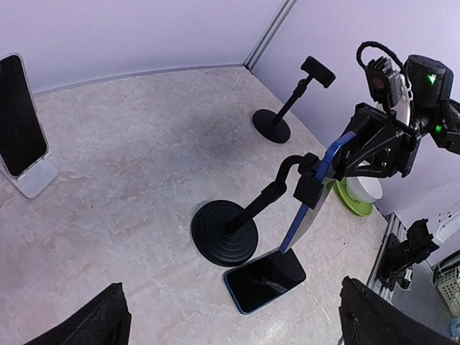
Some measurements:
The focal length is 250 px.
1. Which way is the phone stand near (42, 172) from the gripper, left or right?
Measured against the claw, the phone stand near (42, 172) lies left.
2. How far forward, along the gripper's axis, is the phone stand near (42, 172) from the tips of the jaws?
Looking down the gripper's axis, the fingertips are behind the phone stand near (42, 172) by 21.1 cm.
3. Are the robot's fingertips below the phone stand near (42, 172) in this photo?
Yes.
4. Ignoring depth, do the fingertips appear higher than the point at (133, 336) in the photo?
Yes.
